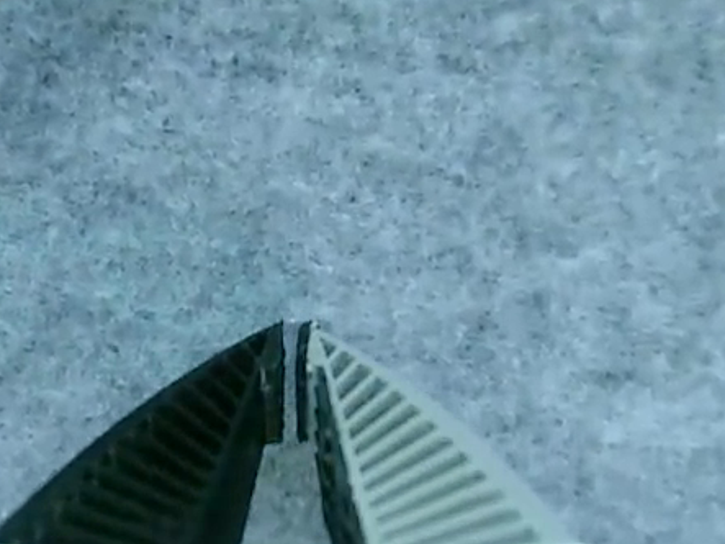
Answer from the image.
Of the spot at (77, 184) and the spot at (112, 467), is the latter farther from the camera?
Answer: No
Depth reading at the spot at (231, 235) (inches)? Reply in plain English.
Answer: From the viewpoint of this photo, the spot at (231, 235) is 6.1 inches away.
Tell me the distance between the camera and the spot at (326, 235). Measure in inches. Reply in plain English.
Answer: The image puts the spot at (326, 235) at a depth of 6.1 inches.
Compute the norm of the vector from the spot at (539, 430) to the spot at (77, 184). Measure in inches. Reply in plain English.
Answer: The direct distance between the spot at (539, 430) and the spot at (77, 184) works out to 4.3 inches.
Does the spot at (625, 495) sit beyond the 3.4 inches mark from the camera?
Answer: Yes
Straight-line distance, the spot at (45, 20) to the spot at (112, 467) (inches)? Reply in plain English.
Answer: distance from the spot at (45, 20) to the spot at (112, 467) is roughly 3.9 inches
Measure the straight-line distance from the spot at (625, 495) to the spot at (231, 235). Measure in inches. Reply in plain English.
Answer: The actual distance between the spot at (625, 495) and the spot at (231, 235) is close to 3.9 inches.
What's the depth of the spot at (539, 430) in this frame (inches)? Reply in plain English.
Answer: Looking through the camera, the spot at (539, 430) is about 6.3 inches away.
